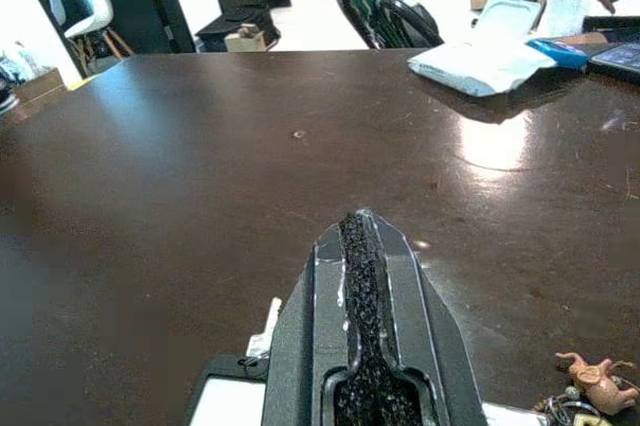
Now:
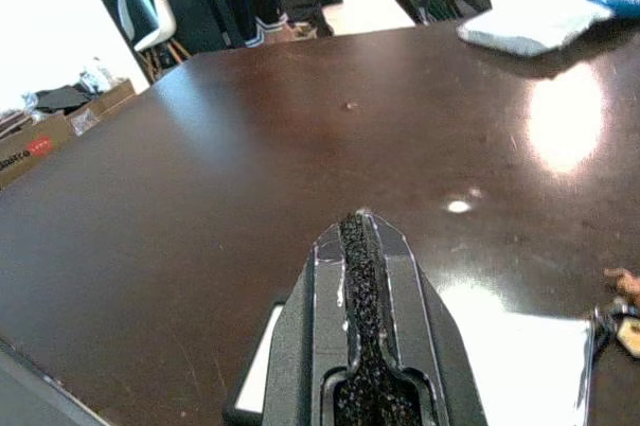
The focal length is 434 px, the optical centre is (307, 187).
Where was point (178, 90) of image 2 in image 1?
[112, 95]
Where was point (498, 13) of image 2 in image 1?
[449, 51]
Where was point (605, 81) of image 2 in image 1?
[549, 134]
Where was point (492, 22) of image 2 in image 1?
[442, 59]
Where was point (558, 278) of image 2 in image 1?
[510, 355]
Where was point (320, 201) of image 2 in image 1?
[264, 246]
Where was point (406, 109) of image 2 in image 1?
[356, 144]
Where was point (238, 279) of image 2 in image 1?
[171, 337]
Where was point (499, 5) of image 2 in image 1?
[450, 41]
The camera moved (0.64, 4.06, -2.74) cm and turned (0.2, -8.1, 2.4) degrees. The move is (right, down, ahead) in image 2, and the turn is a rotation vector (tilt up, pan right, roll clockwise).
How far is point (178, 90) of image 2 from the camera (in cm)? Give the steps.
In image 1: (112, 95)
Lens distortion: small
With the camera's turn undone = (112, 95) rotated by (-0.2, 8.1, -2.4) degrees = (178, 108)
Shift in y = 108 - 90 = 18 px
Pixels from centre = 108 - 187 = -79 px
Depth = (focal length * move down - pixels from centre * move ahead) / shift = (434 * 4.06 - (-79) * (-2.74)) / 18 = (1762.04 - 216.46) / 18 = 1545.58 / 18 = 85.9 cm
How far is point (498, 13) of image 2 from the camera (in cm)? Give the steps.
In image 1: (449, 51)
Lens distortion: small
With the camera's turn undone = (449, 51) rotated by (-0.2, 8.1, -2.4) degrees = (514, 37)
Shift in y = 37 - 13 = 24 px
Pixels from centre = 37 - 187 = -150 px
Depth = (focal length * move down - pixels from centre * move ahead) / shift = (434 * 4.06 - (-150) * (-2.74)) / 24 = (1762.04 - 411) / 24 = 1351.04 / 24 = 56.3 cm
